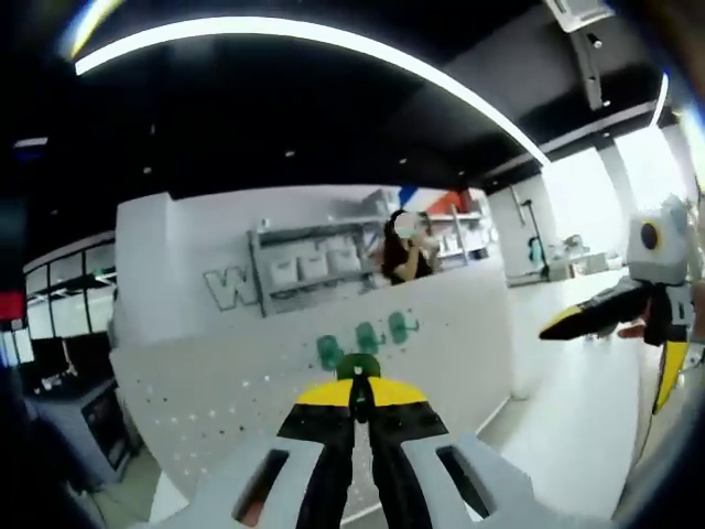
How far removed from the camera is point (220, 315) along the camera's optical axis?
7.321ft

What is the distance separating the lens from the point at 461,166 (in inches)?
142.89

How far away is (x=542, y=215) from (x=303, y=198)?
470.4cm

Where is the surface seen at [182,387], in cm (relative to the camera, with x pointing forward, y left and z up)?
(17.4, 18.5, -12.5)

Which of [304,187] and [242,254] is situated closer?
[242,254]

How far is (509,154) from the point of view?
11.569 ft

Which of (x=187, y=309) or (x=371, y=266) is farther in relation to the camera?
(x=371, y=266)

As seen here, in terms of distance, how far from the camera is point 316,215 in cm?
297.0

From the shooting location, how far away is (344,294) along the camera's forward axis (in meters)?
2.958

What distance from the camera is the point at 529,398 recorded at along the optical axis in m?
0.398

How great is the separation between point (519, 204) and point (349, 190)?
2.332m

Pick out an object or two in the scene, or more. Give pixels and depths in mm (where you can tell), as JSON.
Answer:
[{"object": "person", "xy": [402, 248]}, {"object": "white counter wall", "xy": [176, 243], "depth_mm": 2066}, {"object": "white perforated mounting plate", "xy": [220, 397], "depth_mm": 193}]

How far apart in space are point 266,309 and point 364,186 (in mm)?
2311

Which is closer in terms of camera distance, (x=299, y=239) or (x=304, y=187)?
(x=299, y=239)

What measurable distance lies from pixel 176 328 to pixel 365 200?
9.194 feet

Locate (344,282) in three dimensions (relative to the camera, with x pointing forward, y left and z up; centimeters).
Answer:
(297.8, 15.2, -17.0)

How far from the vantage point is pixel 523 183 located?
398.8 centimetres

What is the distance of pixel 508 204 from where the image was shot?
4.108m
